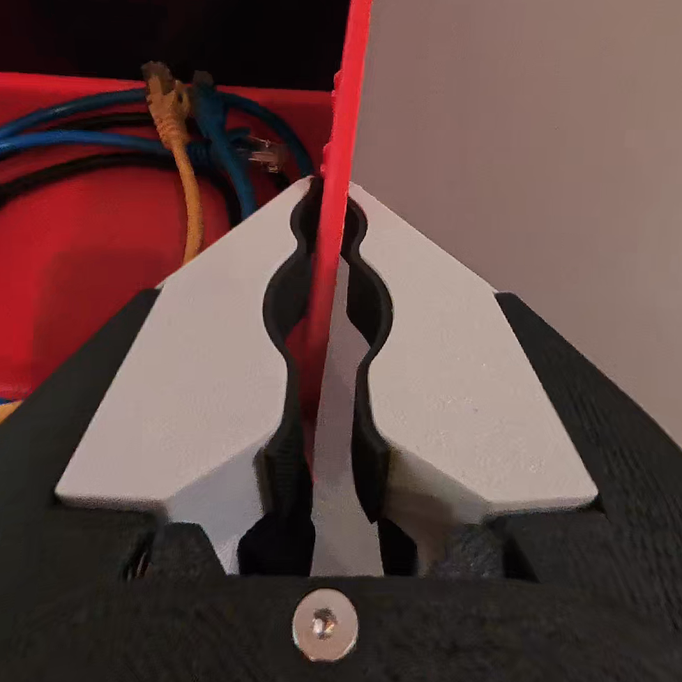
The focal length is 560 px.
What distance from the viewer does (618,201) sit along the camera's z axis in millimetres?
218

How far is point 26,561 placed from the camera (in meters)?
0.064

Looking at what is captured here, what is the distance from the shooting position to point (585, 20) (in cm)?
23.2

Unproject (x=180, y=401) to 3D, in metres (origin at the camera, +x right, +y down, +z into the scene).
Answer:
(-0.022, 0.007, 0.079)

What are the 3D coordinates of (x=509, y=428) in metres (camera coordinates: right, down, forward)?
(0.022, 0.010, 0.076)

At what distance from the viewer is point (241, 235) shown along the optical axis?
0.108 m

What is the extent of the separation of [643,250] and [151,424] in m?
0.203

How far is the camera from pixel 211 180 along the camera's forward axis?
21.6 centimetres

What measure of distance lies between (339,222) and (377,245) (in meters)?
0.018

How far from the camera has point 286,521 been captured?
0.607 ft

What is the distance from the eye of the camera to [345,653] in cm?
5.6

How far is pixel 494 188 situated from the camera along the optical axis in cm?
22.2

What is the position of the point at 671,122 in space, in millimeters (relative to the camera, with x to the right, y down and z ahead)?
(137, -93, 223)

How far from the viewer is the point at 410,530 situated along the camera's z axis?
3.21 inches
